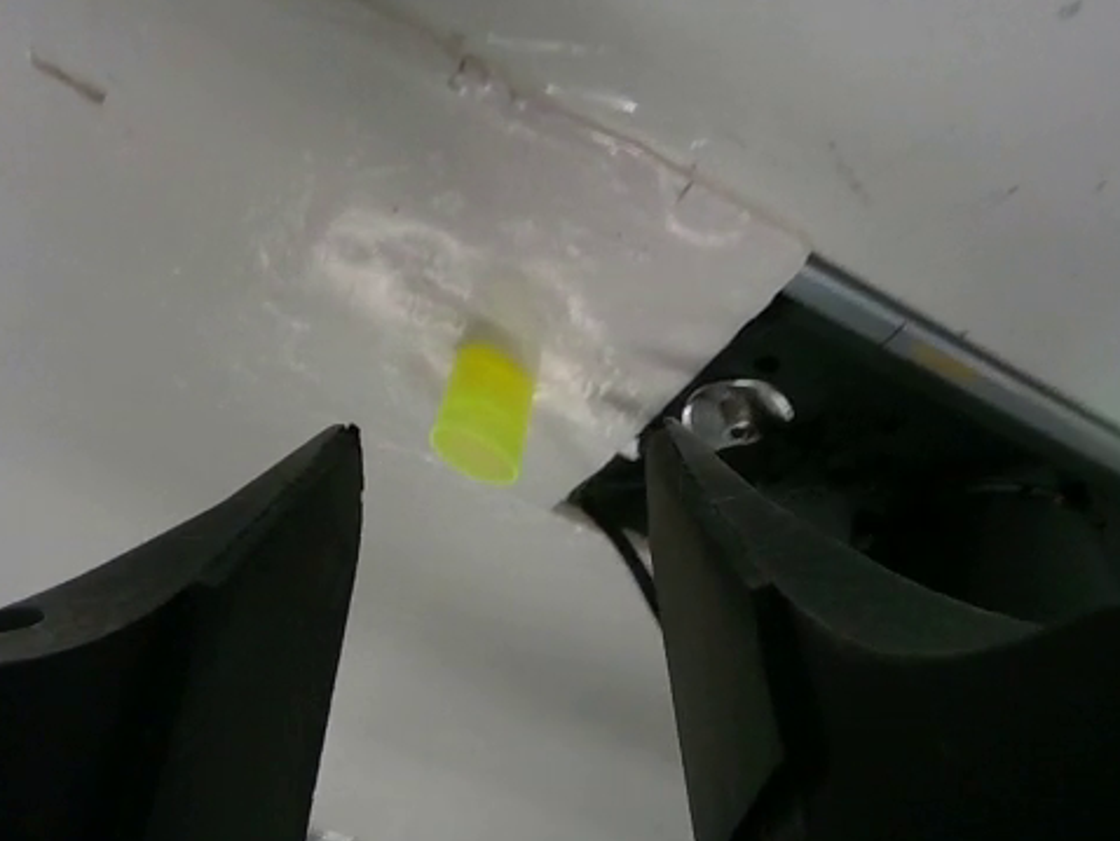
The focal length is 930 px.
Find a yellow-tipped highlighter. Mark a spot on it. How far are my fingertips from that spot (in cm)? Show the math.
Where the fingertips would meet: at (503, 438), depth ≈ 14.9 cm
Yellow-tipped highlighter: at (481, 422), depth ≈ 24.1 cm
Forward = object depth − fingertip depth = 24.1 − 14.9 = 9.2 cm
Right of the fingertips ≈ -0.9 cm
Down from the fingertips ≈ 0.8 cm
Distance = √(forward² + right² + down²) = √(9.2² + (-0.9)² + 0.8²) = 9.3 cm
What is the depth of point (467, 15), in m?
0.194
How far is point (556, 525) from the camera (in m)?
0.318
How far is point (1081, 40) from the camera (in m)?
0.181
